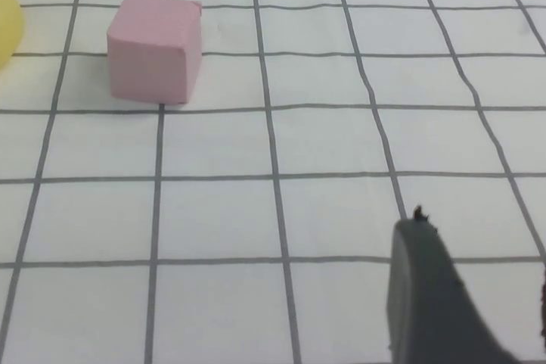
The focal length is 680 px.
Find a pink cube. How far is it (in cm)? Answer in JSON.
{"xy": [156, 26], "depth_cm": 29.2}
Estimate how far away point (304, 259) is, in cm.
24.8
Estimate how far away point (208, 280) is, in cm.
24.1
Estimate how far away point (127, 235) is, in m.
0.255
